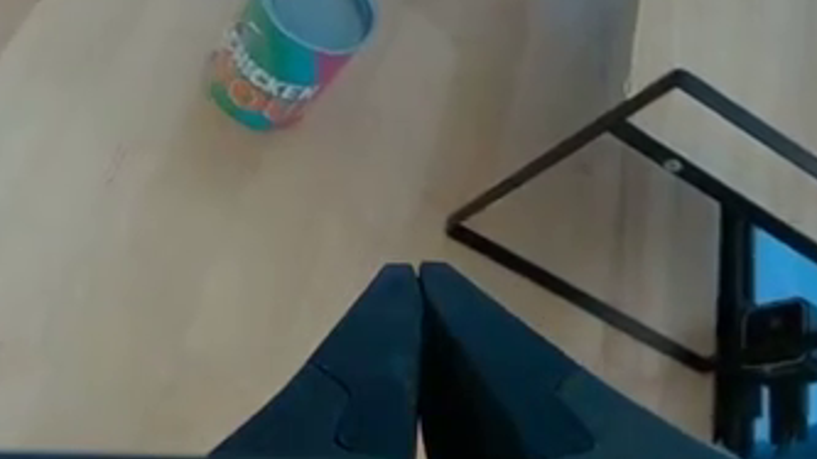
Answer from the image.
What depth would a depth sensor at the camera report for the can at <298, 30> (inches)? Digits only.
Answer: 15.0
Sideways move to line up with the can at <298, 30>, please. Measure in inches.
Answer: left 1.2
